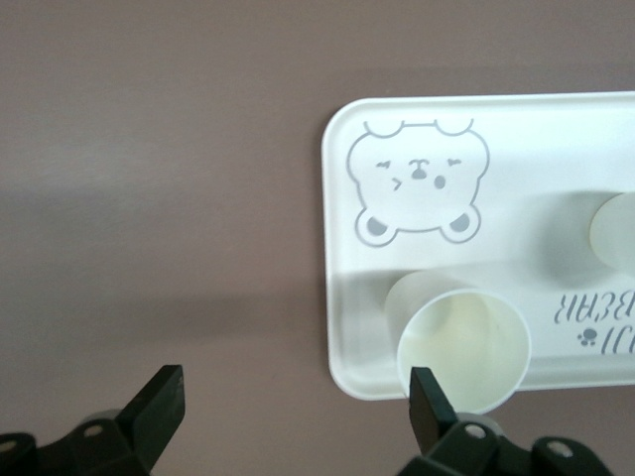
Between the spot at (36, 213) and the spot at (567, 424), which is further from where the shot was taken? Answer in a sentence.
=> Depth comparison of the spot at (567, 424) and the spot at (36, 213): the farther is the spot at (567, 424).
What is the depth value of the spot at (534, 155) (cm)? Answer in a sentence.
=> The distance between the camera and the spot at (534, 155) comes out to 27.8 cm.
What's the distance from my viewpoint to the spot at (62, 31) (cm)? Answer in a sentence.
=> The picture puts the spot at (62, 31) at a depth of 25.6 cm.
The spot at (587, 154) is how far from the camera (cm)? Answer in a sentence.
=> The picture puts the spot at (587, 154) at a depth of 28.0 cm.
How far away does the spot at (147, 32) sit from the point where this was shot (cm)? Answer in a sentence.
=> The estimated depth of the spot at (147, 32) from the camera is 25.8 cm.
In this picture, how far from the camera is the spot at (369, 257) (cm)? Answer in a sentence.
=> In this image, the depth of the spot at (369, 257) is roughly 28.7 cm.
